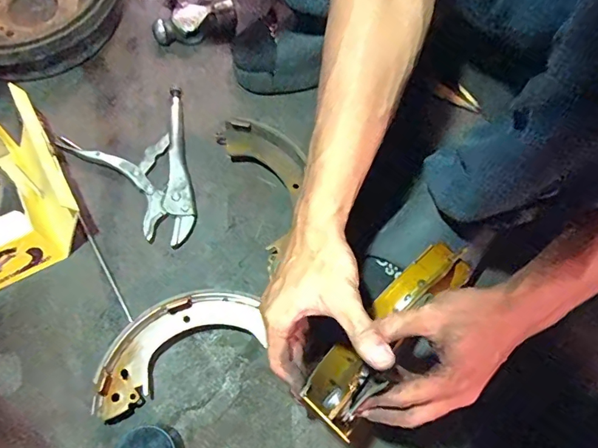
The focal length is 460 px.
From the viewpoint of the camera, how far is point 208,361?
0.517 metres

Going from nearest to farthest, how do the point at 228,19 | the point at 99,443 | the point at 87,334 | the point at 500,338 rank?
the point at 500,338 < the point at 99,443 < the point at 87,334 < the point at 228,19

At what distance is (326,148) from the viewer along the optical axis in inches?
15.46

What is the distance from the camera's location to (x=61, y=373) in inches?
19.64

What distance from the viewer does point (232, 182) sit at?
2.015 ft

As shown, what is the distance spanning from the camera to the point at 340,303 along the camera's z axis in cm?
36.1

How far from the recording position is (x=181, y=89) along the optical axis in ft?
2.194

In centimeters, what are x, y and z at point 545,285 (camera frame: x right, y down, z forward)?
(19.2, 5.0, 37.2)

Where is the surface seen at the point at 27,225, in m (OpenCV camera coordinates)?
(-0.287, 0.002, 0.468)

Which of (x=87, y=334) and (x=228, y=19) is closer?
(x=87, y=334)

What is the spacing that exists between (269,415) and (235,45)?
49.4cm

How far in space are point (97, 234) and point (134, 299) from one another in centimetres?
10.6

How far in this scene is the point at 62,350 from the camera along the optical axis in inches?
20.18

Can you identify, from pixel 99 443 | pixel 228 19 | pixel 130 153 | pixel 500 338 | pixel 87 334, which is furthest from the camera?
pixel 228 19

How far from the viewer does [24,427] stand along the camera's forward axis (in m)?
0.471

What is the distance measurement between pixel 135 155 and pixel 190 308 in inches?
9.36

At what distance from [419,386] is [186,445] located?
10.85 inches

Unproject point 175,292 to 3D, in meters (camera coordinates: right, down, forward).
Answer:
(-0.152, 0.085, 0.549)

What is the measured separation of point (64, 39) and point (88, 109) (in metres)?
0.091

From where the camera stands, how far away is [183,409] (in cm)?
49.3

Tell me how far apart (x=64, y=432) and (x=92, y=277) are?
0.599ft

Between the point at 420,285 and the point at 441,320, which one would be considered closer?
the point at 441,320

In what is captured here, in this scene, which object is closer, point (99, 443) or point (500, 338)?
point (500, 338)
